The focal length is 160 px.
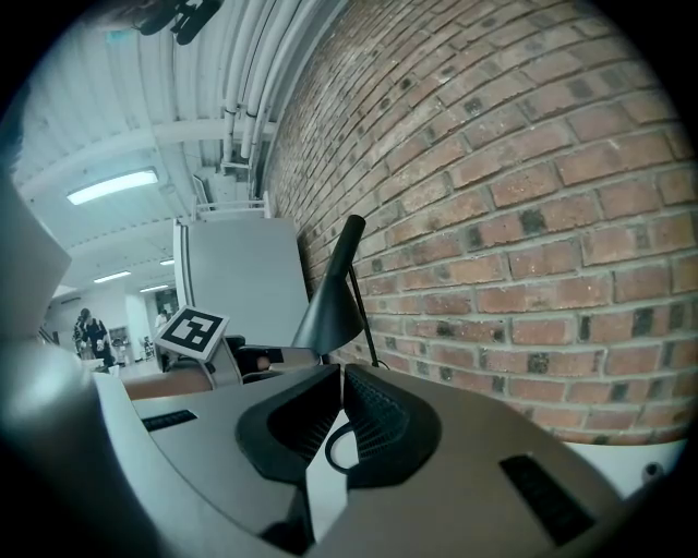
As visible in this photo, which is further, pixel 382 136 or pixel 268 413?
pixel 382 136

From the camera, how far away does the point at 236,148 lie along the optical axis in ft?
3.80

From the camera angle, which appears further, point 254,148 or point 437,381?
point 254,148

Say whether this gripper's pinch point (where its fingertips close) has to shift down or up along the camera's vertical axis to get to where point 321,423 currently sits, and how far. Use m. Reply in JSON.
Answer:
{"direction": "down", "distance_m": 0.030}

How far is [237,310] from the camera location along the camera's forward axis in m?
0.58

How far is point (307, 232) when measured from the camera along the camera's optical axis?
0.81 metres

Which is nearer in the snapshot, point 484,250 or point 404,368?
point 484,250

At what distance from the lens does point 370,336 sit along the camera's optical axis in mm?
351

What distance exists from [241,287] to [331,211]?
46.7cm

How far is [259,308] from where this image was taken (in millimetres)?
627

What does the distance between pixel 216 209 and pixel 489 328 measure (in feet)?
5.67

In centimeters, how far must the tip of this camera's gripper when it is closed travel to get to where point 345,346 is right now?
60.8

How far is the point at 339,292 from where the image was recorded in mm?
286

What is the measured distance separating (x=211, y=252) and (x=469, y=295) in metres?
0.84

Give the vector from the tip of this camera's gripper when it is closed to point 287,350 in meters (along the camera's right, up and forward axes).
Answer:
(-0.067, -0.030, 0.079)

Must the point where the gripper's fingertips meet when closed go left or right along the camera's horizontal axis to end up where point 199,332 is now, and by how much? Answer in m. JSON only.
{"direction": "left", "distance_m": 0.153}

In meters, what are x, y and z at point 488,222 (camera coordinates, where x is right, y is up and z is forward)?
(0.235, 0.100, 0.217)

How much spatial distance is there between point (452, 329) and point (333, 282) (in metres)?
0.26

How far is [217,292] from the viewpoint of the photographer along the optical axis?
0.55 meters

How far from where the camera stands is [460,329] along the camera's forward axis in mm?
286

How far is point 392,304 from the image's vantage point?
433 mm

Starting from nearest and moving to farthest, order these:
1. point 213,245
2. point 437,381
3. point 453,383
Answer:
point 453,383, point 437,381, point 213,245

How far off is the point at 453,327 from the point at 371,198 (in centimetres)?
37.8

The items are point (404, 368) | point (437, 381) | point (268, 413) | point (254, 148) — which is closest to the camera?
point (268, 413)

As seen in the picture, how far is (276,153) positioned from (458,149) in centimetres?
148.3

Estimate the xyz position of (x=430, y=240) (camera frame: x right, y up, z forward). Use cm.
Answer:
(17.1, 8.8, 31.4)

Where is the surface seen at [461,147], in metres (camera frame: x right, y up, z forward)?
(0.207, 0.245, 0.212)
